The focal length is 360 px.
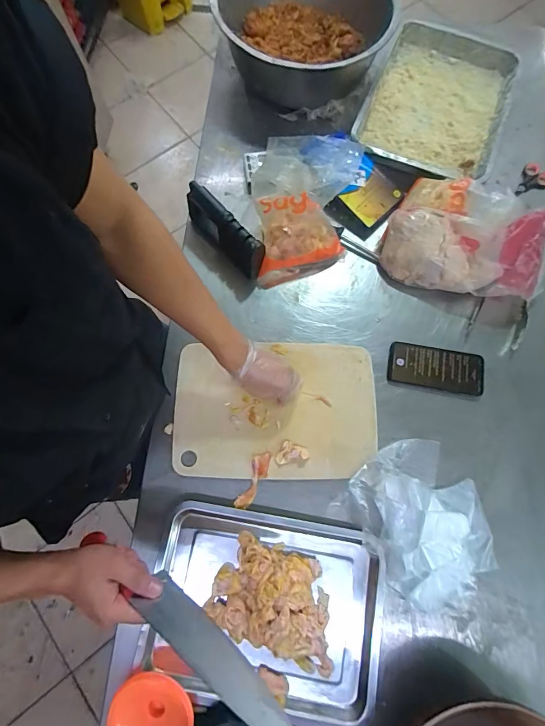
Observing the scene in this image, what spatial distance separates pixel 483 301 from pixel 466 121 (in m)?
0.426

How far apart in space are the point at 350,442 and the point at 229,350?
27.2 centimetres

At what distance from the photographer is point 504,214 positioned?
2.067ft

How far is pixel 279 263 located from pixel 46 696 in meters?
1.541

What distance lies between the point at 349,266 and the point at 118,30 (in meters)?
2.371

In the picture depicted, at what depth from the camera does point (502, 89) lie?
818 millimetres

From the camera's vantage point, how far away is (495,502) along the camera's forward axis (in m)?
0.615

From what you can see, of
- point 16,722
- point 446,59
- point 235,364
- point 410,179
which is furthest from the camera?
point 16,722

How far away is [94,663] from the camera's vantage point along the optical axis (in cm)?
120.0

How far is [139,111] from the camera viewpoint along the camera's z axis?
1848 mm

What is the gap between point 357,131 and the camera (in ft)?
2.501

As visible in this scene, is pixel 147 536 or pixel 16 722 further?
pixel 16 722

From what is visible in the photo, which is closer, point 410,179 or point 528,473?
point 528,473

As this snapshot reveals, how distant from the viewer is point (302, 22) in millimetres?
841

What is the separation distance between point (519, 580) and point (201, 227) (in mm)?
836

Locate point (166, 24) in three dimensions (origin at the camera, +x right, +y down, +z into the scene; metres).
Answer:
(-0.572, -1.821, 1.951)

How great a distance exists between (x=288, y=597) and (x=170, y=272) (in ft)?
1.580

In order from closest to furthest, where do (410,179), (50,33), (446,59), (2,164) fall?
(2,164), (50,33), (410,179), (446,59)

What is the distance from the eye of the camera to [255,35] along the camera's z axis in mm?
846

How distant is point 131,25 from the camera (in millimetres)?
1994

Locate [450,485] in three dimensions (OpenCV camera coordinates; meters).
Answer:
(0.302, 0.208, 0.614)

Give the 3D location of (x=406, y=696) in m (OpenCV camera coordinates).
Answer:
(0.198, 0.494, 0.536)

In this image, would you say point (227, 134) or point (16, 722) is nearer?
point (227, 134)
